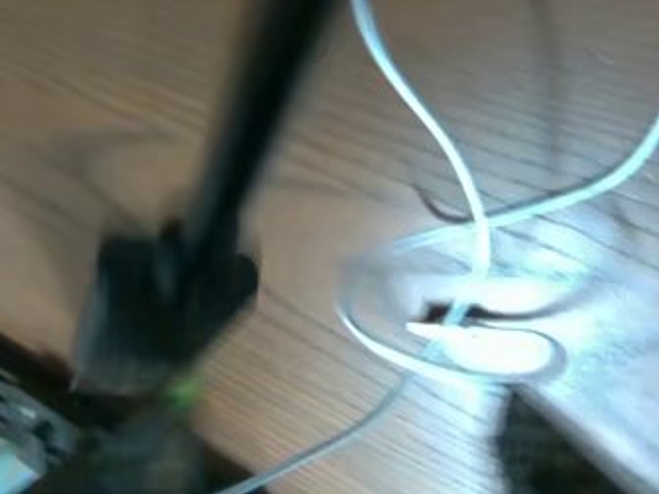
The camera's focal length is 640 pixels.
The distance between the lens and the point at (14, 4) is 36.4 cm.
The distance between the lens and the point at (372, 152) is 27.4 cm.
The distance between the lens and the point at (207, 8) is 29.5 cm.
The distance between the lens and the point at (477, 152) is 25.1 cm.
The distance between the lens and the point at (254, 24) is 28.5 cm.
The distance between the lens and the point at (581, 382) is 25.9 cm.
